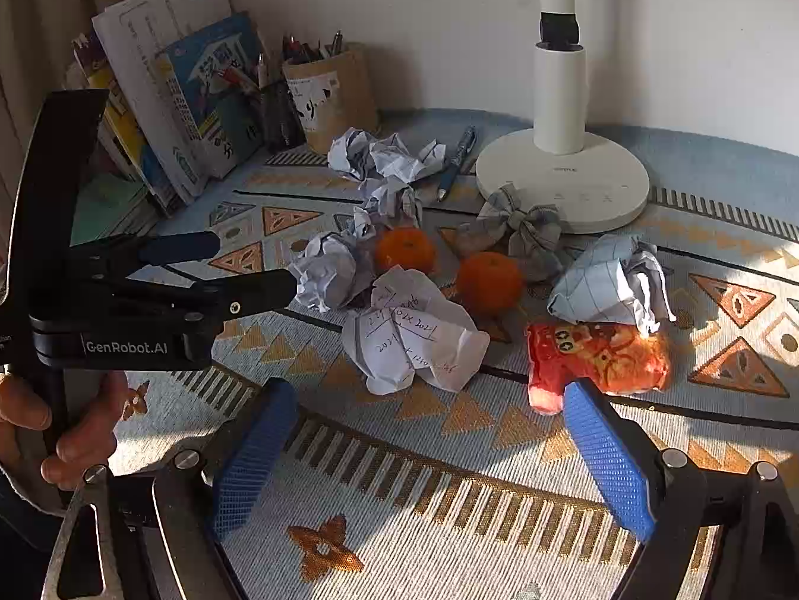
Prompt: I'm curious how wide the scribbled paper wad is.
1) 1.4 inches
2) 2.6 inches
Response: 2

Prompt: Ranking the red snack wrapper and the pen by distance from the camera, which comes out farther?
1) the red snack wrapper
2) the pen
Response: 2

Prompt: Compute the depth of the plaid bow in camera coordinates.
1) 9.8 inches
2) 15.7 inches
Response: 1

